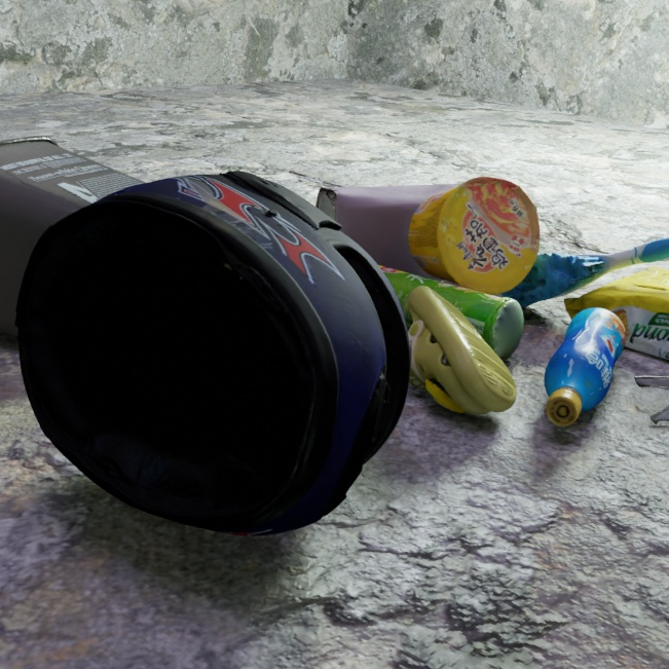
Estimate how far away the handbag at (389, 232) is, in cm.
120.2
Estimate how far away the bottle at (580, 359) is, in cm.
94.1
